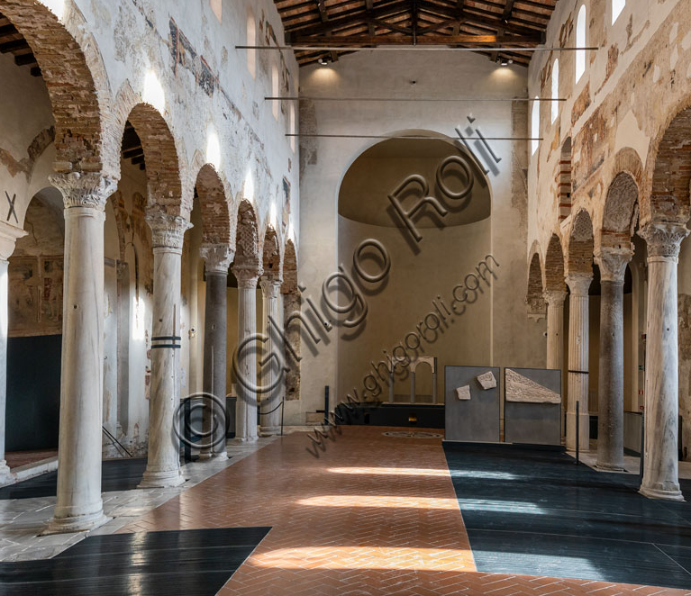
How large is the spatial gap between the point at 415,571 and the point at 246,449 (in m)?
9.35

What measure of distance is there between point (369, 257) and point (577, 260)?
11984mm

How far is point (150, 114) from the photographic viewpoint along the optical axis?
32.5ft

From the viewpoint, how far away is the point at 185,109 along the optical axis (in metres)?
11.0

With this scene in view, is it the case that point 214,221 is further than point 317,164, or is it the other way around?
point 317,164

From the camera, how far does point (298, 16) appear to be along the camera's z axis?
20115 mm

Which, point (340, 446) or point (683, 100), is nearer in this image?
point (683, 100)

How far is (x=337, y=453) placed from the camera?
15673 mm

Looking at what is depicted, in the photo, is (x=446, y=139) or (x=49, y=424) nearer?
(x=49, y=424)

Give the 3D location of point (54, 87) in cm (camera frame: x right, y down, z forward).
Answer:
(-282, -204, 793)

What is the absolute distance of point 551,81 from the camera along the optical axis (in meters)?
19.1

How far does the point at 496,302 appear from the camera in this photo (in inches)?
896

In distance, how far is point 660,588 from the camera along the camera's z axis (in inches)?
254

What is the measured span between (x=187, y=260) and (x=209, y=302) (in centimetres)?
877

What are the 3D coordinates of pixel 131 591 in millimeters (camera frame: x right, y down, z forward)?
(-1583, 2164, 6120)

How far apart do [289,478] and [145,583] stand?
19.3 feet

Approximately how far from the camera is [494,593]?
6176 mm

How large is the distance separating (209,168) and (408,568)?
767 cm

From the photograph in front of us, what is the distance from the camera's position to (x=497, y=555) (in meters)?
7.42

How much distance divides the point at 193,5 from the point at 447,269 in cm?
1779

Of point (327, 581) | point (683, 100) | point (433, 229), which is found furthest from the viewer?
point (433, 229)

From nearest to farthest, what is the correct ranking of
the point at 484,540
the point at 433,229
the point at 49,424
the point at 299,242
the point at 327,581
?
the point at 327,581, the point at 484,540, the point at 49,424, the point at 299,242, the point at 433,229

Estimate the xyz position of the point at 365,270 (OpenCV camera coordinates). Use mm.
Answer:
(664, -926, 27698)
